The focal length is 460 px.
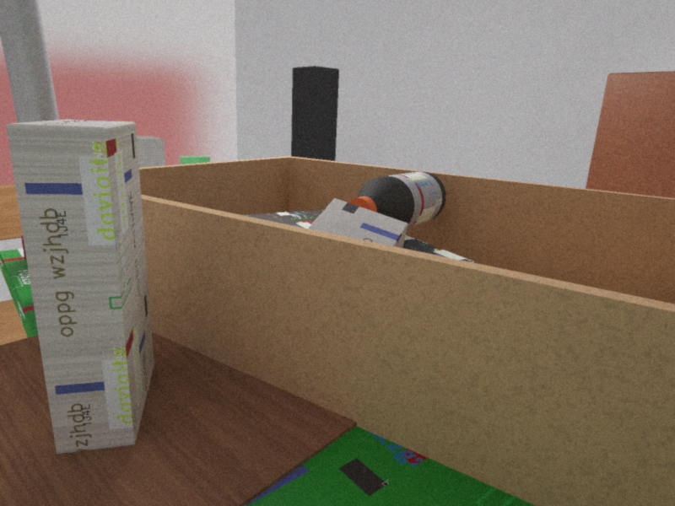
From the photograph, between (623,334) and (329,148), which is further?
(329,148)

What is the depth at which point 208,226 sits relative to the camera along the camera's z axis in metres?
0.334

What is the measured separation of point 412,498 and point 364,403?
0.206 feet

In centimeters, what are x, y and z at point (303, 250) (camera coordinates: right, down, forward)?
(-2.1, -0.2, 29.1)

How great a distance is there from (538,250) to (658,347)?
0.409m

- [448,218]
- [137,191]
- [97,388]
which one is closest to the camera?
[97,388]

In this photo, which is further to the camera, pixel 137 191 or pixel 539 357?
pixel 137 191

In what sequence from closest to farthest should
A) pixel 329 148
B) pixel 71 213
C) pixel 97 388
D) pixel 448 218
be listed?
pixel 71 213
pixel 97 388
pixel 448 218
pixel 329 148

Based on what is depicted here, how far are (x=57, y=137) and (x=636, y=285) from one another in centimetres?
58.0

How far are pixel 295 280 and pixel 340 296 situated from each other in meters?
0.035

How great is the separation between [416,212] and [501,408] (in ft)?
1.051

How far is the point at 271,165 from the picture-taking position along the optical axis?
733 mm

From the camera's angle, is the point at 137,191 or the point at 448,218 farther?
the point at 448,218

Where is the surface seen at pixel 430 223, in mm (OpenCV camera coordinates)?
(132, -41, 657)

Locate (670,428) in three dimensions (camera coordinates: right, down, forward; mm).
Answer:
(144, 76, 201)

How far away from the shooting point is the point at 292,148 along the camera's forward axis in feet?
7.844

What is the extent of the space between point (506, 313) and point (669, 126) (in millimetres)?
1313

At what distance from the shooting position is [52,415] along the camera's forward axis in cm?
25.1

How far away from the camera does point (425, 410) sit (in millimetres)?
267

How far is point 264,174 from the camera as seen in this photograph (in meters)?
0.724

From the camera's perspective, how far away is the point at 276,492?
0.244m

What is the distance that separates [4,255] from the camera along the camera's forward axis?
0.593m

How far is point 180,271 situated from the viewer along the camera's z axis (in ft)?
1.192
